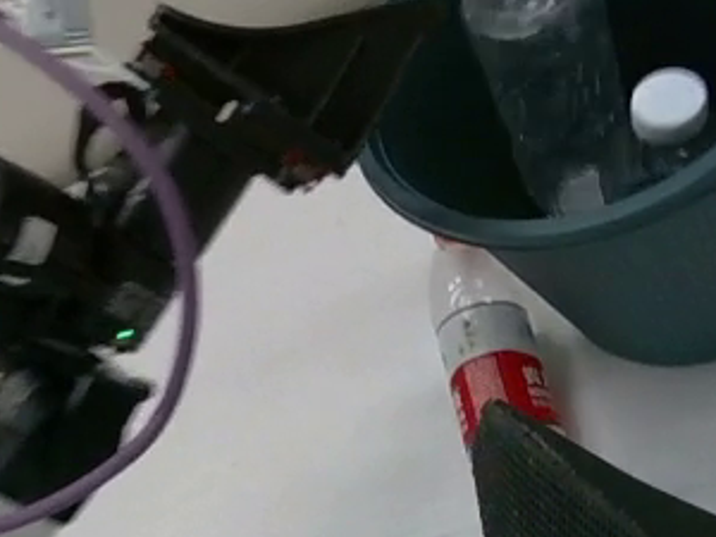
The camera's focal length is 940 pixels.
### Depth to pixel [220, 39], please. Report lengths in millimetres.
About 375 millimetres.

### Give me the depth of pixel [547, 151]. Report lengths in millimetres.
Estimated at 510 millimetres.

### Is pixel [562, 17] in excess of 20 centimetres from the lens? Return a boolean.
true

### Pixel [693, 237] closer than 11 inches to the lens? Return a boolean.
false

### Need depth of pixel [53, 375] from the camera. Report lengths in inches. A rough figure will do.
About 16 inches.

